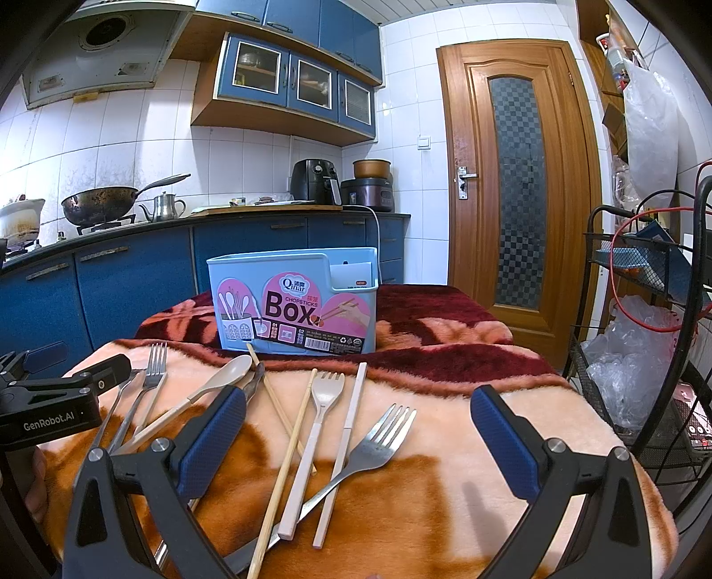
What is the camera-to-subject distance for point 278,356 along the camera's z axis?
0.28 metres

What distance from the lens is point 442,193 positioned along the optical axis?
140.4 centimetres

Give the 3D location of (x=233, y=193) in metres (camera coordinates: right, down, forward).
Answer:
(-0.633, -0.593, 1.208)

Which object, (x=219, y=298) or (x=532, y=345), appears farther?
(x=532, y=345)

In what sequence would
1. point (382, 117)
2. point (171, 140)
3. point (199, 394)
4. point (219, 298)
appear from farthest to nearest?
point (382, 117) > point (171, 140) > point (219, 298) > point (199, 394)

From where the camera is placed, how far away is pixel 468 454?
14.2 centimetres

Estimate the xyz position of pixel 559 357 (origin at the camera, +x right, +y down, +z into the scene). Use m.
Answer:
(1.088, 0.258, 1.155)

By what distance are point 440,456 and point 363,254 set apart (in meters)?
0.23

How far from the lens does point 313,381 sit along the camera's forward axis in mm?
221

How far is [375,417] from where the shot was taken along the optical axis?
0.19m

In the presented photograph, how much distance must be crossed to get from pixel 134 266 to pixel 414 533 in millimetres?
814

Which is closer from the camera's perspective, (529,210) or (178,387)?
(178,387)

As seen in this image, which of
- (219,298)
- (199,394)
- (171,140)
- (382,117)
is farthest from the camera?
(382,117)

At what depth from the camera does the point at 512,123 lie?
98.6 cm

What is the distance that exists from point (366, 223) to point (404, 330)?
1.06 meters

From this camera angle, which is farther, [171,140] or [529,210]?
[529,210]

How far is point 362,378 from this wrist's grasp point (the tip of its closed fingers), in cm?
10.0

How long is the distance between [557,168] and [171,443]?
154.8 cm

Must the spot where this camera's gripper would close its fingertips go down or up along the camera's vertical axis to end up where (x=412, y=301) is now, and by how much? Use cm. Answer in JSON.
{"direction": "up", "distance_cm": 5.0}

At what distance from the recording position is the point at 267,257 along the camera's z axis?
0.26 metres

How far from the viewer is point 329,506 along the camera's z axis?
10.9 centimetres

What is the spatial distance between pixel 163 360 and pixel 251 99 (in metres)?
1.16

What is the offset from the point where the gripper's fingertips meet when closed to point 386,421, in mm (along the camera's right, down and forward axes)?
(19, 40, 45)

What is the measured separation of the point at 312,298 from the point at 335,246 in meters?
0.94

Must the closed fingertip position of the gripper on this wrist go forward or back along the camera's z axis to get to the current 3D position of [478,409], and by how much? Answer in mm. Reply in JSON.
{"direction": "back", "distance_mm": 32}

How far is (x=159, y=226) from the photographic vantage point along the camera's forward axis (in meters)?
0.58

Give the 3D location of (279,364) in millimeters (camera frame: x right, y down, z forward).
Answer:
(-76, 54, 259)
